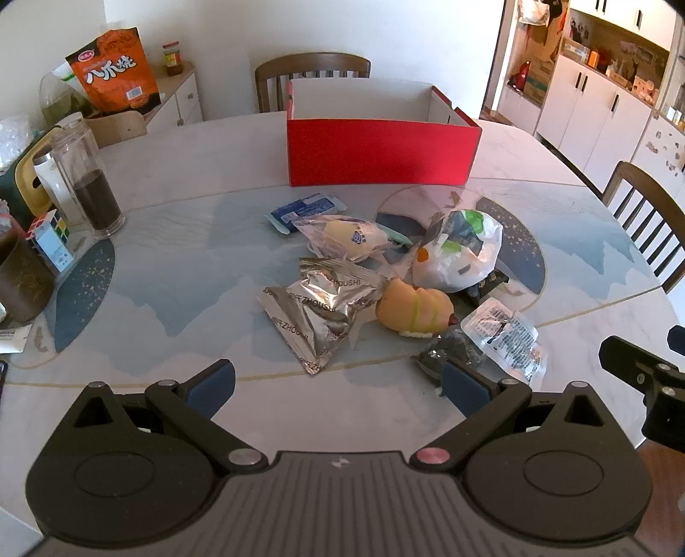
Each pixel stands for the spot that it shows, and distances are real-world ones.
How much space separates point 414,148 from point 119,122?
2.190 ft

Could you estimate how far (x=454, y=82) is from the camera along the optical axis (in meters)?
1.185

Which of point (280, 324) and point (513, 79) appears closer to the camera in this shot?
point (280, 324)

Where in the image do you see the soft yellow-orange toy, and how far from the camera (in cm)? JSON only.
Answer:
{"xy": [412, 308], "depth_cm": 27.5}

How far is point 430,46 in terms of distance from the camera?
1.038m

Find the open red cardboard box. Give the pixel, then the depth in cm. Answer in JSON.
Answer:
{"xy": [381, 151], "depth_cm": 41.5}

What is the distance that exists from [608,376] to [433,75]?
1.368 m

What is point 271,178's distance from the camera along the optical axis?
1.523 feet

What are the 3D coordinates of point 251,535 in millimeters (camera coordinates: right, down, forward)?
(-14, 40, 38)

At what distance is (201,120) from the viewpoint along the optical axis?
109.9cm

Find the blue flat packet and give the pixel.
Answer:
[306, 209]

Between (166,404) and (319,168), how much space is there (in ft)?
1.334

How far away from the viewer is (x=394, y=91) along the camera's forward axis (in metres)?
0.526

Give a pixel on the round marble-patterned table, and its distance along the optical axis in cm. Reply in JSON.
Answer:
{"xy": [180, 171], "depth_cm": 48.3}

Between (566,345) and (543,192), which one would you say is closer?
(566,345)

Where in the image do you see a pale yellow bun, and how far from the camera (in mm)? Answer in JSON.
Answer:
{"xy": [346, 236], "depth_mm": 319}

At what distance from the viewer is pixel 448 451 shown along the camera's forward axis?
0.060m

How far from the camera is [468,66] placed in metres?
1.117

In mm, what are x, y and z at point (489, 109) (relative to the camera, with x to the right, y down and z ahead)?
(1569, -1834, 2714)

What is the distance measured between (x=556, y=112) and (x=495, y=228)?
2.625 metres

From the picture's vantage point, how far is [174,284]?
33.4 centimetres

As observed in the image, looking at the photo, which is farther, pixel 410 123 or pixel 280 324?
pixel 410 123
